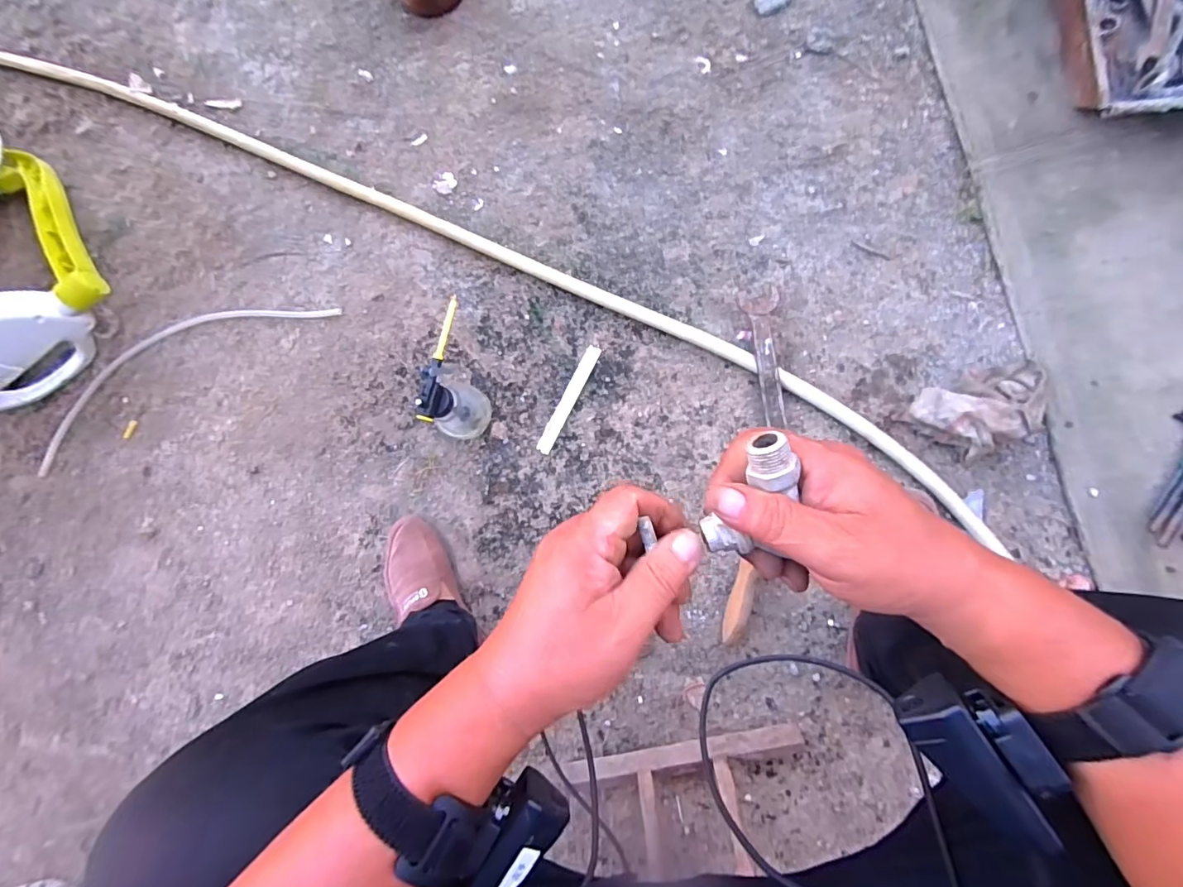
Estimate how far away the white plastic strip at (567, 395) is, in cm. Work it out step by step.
Endpoints: (596, 347), (540, 453)
Physical size ~ 18.1 cm
Apparent size = sqrt((596 - 540)**2 + (453 - 347)**2) = 120 px
Focal length ~ 510 px
Depth = focal length * physical size / apparent size = 510 * 18.1 / 120 = 76.9 cm
